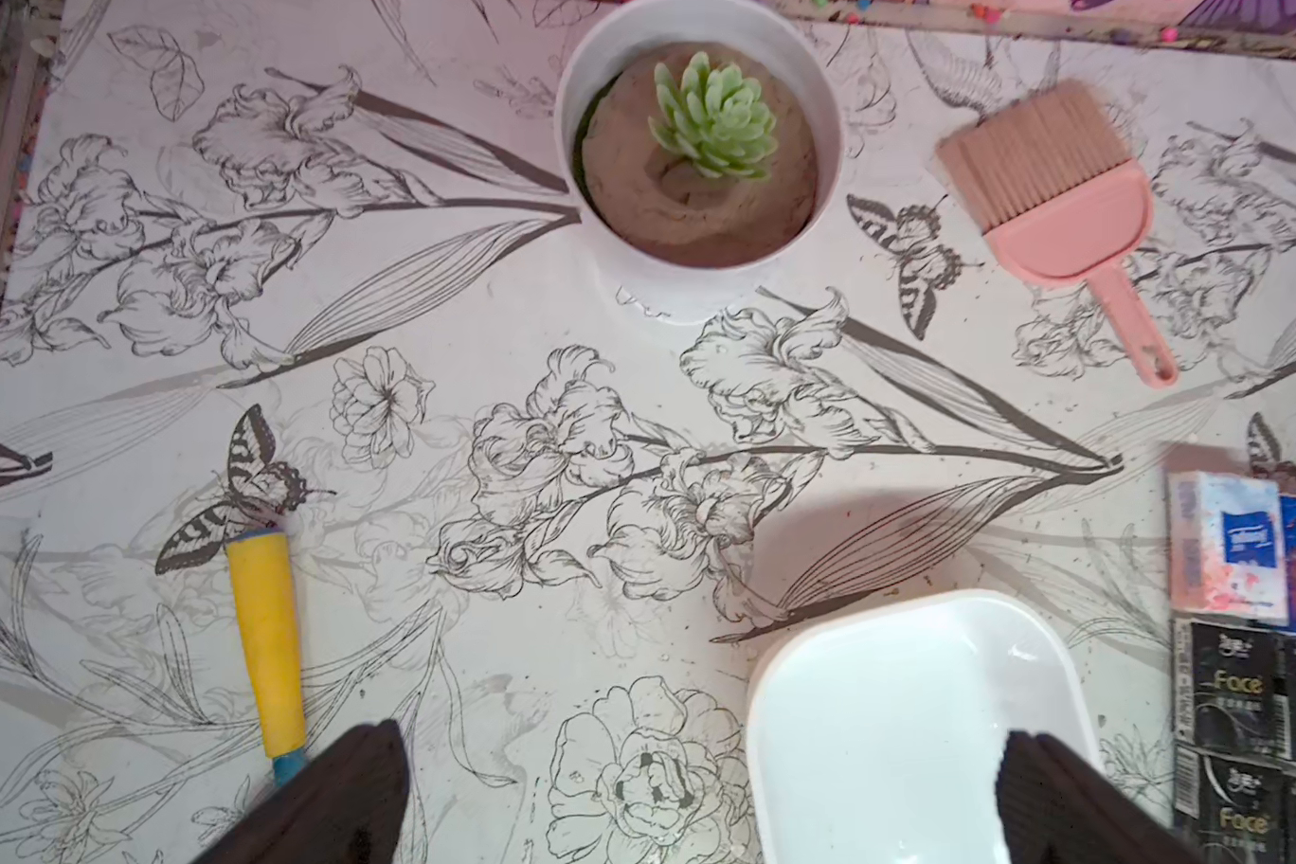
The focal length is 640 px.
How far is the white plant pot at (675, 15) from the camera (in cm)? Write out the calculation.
Real span ≈ 13.0 cm
Edge pixels: (576, 205), (828, 79)
Apparent span = √((828 − 576)² + (205 − 79)²) = 282 px
Depth = focal length × real span ÷ apparent span = 640 × 13.0 ÷ 282 = 29.5 cm
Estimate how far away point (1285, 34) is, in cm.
48.2
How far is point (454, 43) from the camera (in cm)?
40.3
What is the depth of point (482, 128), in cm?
39.5
